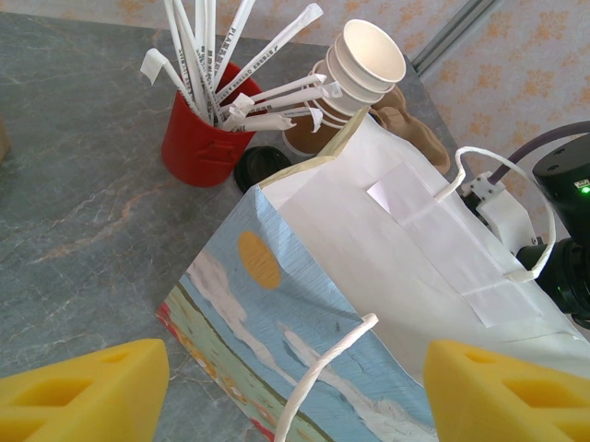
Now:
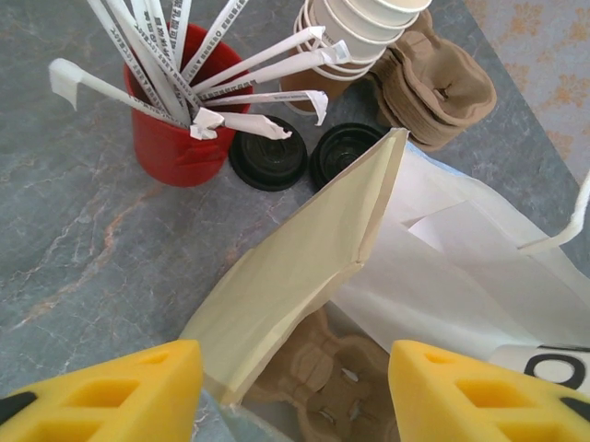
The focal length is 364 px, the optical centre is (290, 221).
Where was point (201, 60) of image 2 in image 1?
[232, 88]
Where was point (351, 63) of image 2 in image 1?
[342, 114]
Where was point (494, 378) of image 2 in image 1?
on the gripper
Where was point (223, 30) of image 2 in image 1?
[253, 69]
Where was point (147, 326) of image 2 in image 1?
[142, 287]
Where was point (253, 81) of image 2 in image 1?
[268, 106]
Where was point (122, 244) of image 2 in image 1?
[135, 218]
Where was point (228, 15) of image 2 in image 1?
[259, 60]
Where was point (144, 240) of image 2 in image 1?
[154, 219]
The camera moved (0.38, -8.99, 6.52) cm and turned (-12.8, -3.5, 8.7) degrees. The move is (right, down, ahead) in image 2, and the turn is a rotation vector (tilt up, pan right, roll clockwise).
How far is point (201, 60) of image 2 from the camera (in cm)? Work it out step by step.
Match in image 1: (232, 88)
Lens distortion: small
Corrected for the turn = (232, 88) rotated by (12.8, 3.5, -8.7) degrees = (221, -2)
Shift in y = -2 - 60 = -62 px
Pixels from centre = -2 - 221 = -223 px
Depth = (focal length * move down - pixels from centre * move ahead) / shift = (364 * (-8.99) - (-223) * 6.52) / (-62) = (-3272.36 - (-1453.96)) / (-62) = -1818.4 / (-62) = 29.3 cm
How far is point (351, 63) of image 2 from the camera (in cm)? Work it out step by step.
Match in image 1: (342, 114)
Lens distortion: small
Corrected for the turn = (342, 114) rotated by (12.8, 3.5, -8.7) degrees = (346, 7)
Shift in y = 7 - 63 = -56 px
Pixels from centre = 7 - 221 = -214 px
Depth = (focal length * move down - pixels from centre * move ahead) / shift = (364 * (-8.99) - (-214) * 6.52) / (-56) = (-3272.36 - (-1395.28)) / (-56) = -1877.08 / (-56) = 33.5 cm
